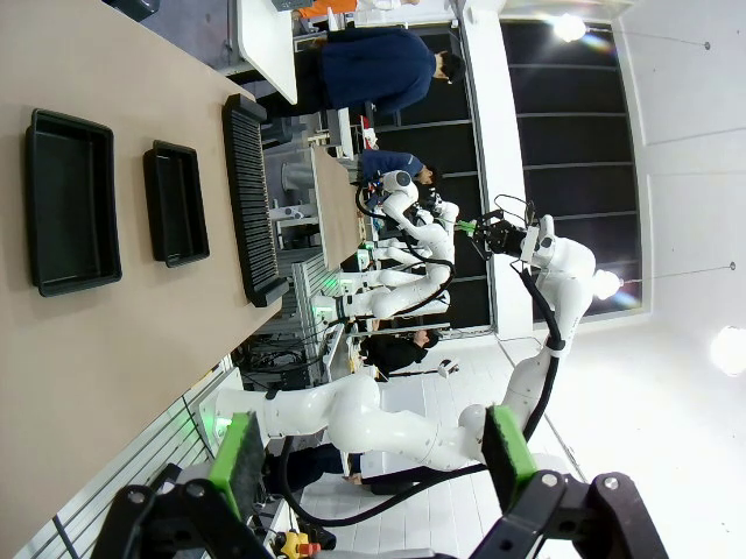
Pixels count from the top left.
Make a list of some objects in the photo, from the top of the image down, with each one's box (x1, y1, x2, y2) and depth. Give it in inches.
white table: [225, 0, 297, 104], 45.0 in
black ridged rack: [223, 94, 289, 307], 38.3 in
black rectangular tray: [26, 109, 122, 297], 15.4 in
black rectangular tray: [143, 141, 210, 268], 25.1 in
white table: [263, 500, 300, 556], 44.8 in

